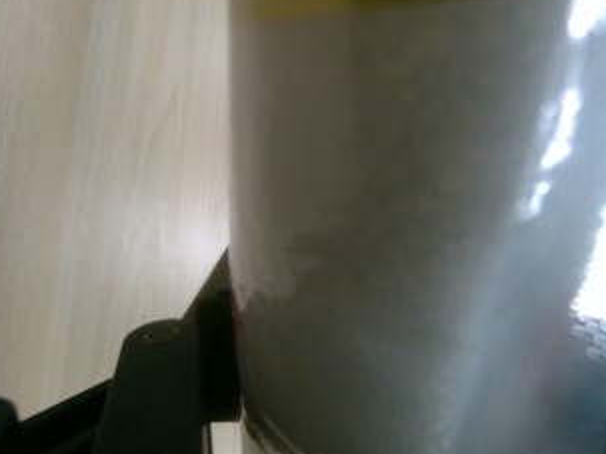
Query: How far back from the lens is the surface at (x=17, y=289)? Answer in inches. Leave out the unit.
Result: 7.0
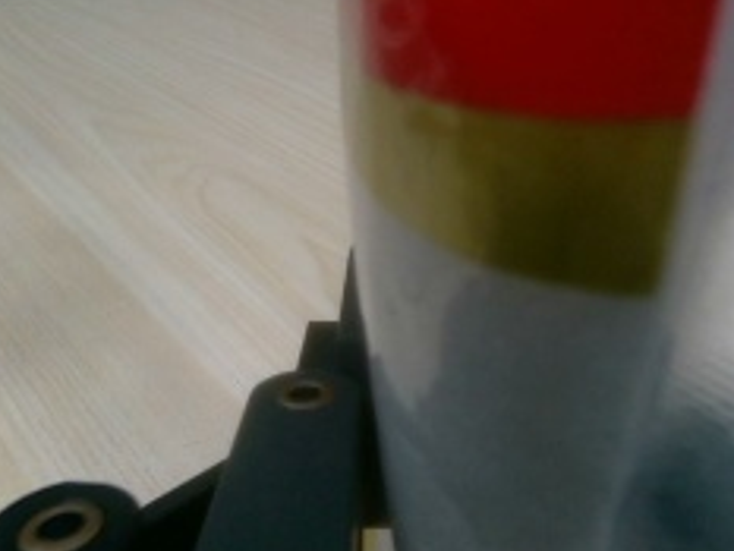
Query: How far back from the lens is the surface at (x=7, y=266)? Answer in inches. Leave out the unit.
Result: 9.8
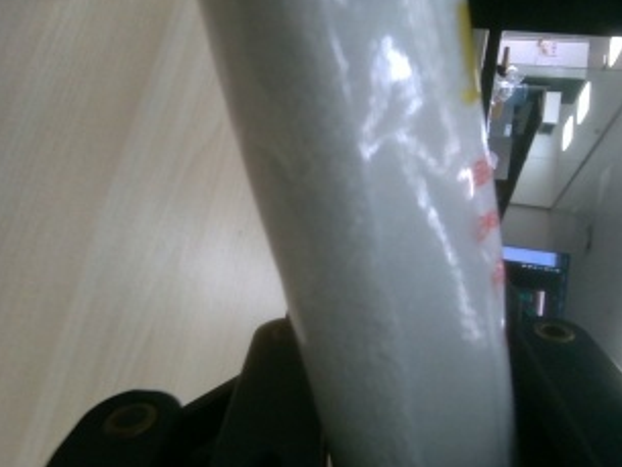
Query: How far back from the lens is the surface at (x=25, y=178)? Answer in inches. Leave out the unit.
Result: 7.3
